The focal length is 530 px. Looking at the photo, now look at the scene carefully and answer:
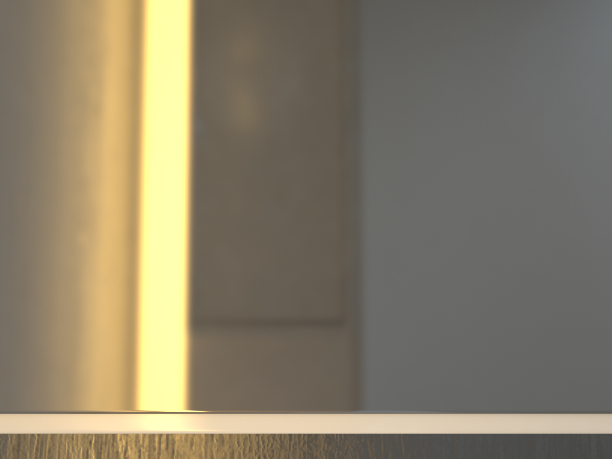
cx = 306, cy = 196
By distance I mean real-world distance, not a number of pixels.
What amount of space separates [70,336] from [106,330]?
0.02 metres

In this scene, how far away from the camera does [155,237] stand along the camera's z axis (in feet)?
0.81

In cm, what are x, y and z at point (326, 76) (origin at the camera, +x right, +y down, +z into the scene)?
(1, -6, 25)

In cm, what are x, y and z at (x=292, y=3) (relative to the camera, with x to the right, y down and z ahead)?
(-1, -9, 25)

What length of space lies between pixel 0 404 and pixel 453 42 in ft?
0.88

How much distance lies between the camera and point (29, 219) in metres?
0.25

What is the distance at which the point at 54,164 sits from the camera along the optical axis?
0.25 metres

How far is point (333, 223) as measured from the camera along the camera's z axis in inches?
9.7

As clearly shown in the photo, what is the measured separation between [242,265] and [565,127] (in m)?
0.16

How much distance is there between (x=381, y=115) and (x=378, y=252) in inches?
2.5

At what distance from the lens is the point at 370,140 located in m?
0.25

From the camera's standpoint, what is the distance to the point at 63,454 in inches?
9.6

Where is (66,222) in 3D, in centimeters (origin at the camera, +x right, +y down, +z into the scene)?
(-11, 1, 25)

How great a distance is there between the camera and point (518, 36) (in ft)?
0.82

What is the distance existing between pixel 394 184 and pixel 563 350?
11cm

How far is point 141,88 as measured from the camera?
249 millimetres

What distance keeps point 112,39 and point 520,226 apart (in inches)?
8.3

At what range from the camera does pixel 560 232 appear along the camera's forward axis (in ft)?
0.81
